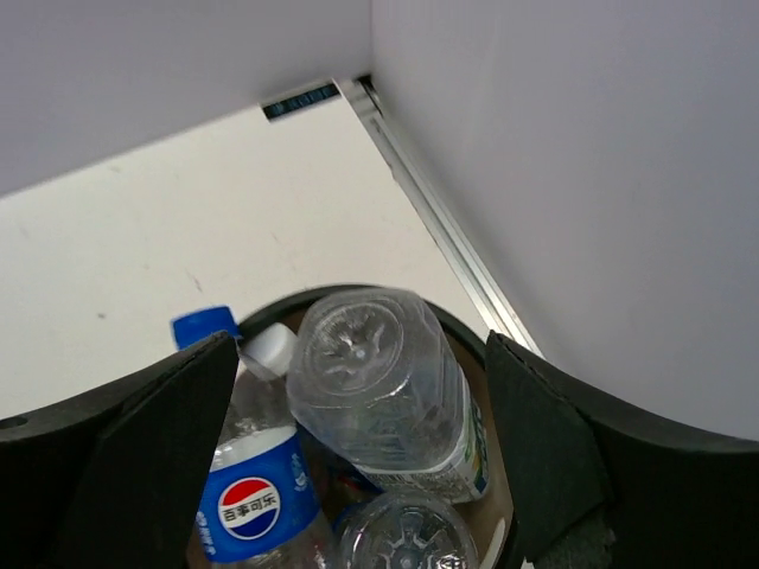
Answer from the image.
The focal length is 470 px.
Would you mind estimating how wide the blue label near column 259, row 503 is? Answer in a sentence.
That'd be about 52 mm.
